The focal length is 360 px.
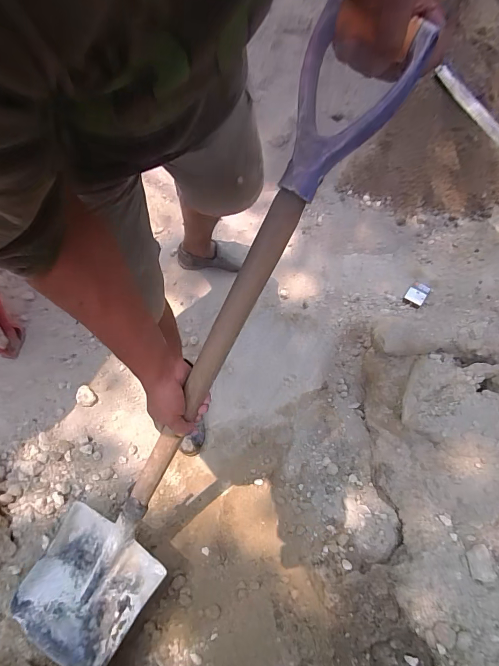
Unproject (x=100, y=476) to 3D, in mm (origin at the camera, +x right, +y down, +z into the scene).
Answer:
(-390, 380, 890)

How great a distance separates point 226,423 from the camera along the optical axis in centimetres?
99.3

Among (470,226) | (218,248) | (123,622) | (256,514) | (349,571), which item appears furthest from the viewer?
(470,226)

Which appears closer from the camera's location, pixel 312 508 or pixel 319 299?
pixel 312 508

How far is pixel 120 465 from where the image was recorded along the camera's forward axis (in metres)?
0.91

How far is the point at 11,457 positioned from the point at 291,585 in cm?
77.5

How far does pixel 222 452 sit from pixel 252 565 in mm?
285

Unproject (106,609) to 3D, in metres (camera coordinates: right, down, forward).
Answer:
(-0.290, 0.562, 0.655)

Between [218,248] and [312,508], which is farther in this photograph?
[218,248]

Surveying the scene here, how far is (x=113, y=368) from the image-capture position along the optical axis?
41.51 inches

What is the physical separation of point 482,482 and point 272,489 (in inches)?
18.26

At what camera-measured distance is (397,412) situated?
834mm

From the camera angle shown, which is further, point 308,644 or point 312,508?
point 312,508

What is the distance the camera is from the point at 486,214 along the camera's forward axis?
136.1 cm

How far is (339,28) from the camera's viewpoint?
0.39 metres

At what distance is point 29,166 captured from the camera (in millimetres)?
236

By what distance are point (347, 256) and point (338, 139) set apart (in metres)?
0.94

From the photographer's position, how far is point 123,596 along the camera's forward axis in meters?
0.65

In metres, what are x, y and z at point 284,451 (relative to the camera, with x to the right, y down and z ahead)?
(0.097, 0.332, 0.955)

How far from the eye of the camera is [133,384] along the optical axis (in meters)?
1.03

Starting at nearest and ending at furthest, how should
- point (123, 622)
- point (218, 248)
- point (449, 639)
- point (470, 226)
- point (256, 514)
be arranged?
point (449, 639) → point (123, 622) → point (256, 514) → point (218, 248) → point (470, 226)

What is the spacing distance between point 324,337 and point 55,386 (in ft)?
2.68

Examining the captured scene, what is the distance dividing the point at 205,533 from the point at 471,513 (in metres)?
0.58
